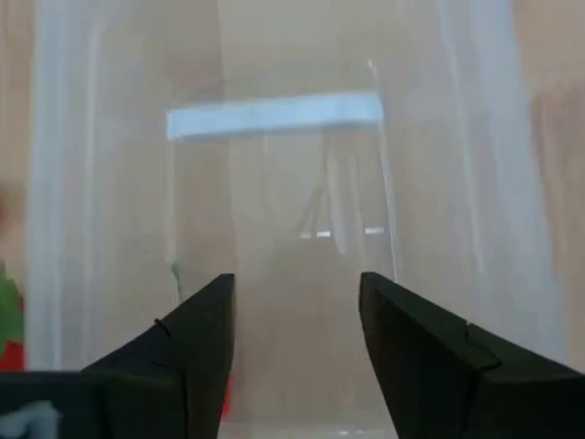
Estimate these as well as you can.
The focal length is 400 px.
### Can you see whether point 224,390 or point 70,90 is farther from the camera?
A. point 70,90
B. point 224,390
A

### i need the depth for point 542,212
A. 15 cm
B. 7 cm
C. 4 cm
A

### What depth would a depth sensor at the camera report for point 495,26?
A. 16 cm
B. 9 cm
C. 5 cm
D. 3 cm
A

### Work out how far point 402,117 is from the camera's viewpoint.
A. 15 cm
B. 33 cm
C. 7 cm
A

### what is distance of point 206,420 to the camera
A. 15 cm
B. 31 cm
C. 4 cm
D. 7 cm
D

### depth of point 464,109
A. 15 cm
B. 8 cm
A

